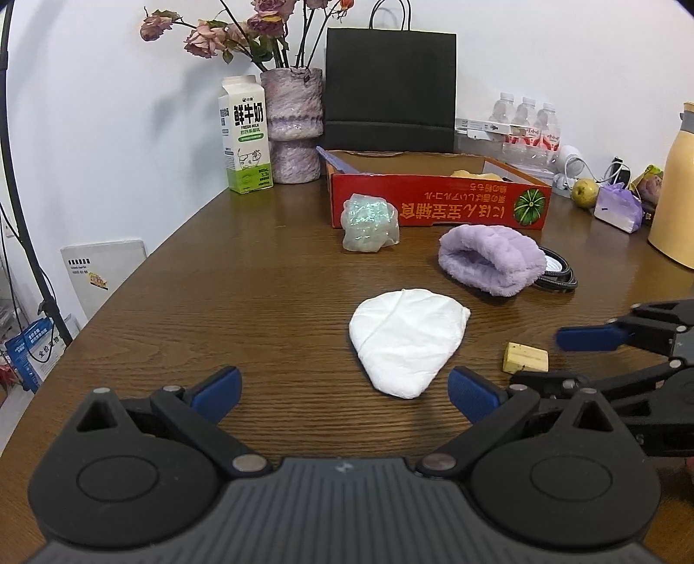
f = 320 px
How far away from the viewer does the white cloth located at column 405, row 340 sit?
208 millimeters
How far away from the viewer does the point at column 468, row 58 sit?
557 millimeters
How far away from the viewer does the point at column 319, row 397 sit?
187 millimeters
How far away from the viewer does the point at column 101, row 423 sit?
71 millimeters
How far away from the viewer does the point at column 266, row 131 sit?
549 millimeters
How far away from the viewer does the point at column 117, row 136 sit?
645 millimeters
